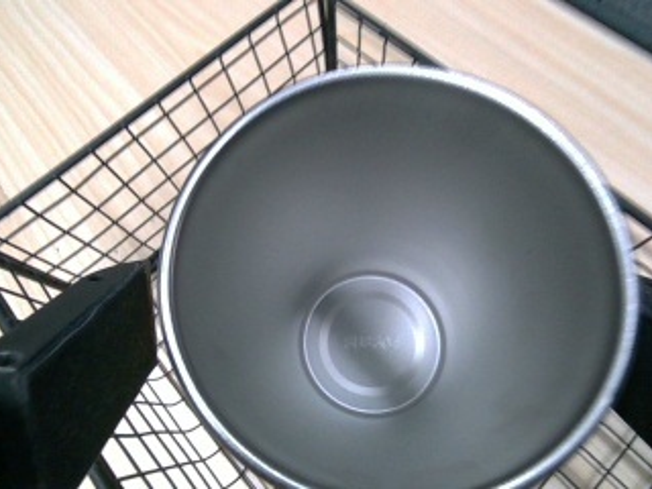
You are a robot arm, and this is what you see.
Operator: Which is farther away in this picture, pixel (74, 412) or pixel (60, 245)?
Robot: Pixel (60, 245)
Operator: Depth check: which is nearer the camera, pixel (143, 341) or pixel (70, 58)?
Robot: Pixel (143, 341)
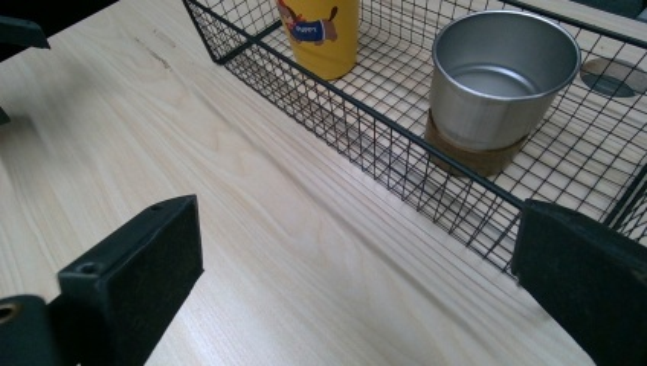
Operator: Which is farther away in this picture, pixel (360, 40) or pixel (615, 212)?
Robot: Pixel (360, 40)
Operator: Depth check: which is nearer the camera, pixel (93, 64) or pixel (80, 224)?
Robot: Pixel (80, 224)
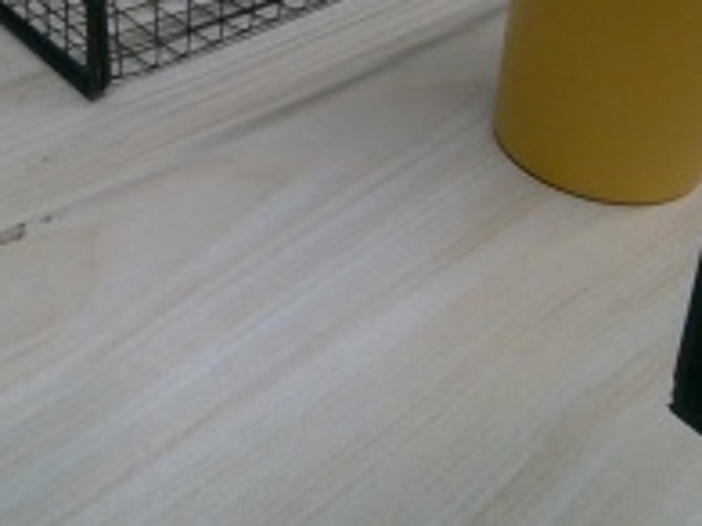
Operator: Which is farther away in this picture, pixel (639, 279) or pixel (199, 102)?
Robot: Pixel (199, 102)
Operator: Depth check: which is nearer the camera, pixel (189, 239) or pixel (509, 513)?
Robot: Pixel (509, 513)
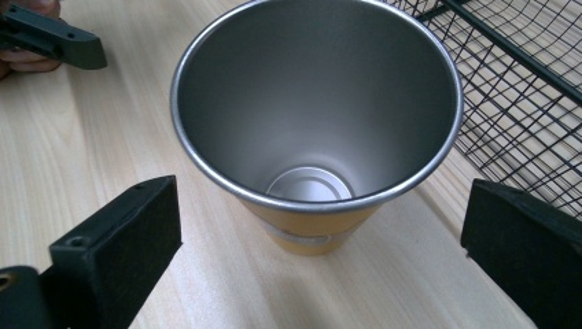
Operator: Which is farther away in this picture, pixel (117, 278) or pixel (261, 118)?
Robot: Pixel (261, 118)
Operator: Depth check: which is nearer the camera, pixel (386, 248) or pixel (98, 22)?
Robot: Pixel (386, 248)
